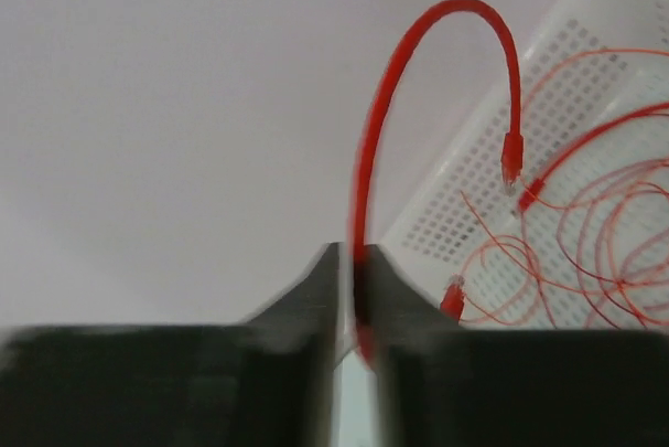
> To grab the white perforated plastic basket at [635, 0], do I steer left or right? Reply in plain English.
With the gripper as reference, the white perforated plastic basket sits to the right.
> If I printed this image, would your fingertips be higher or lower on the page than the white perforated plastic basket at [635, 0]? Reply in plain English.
The fingertips are lower in the image.
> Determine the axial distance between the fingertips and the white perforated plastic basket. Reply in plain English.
The approach depth from the fingertips to the white perforated plastic basket is about 24.6 centimetres.
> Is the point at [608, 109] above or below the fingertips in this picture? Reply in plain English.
The point at [608, 109] appears above the fingertips in the picture.
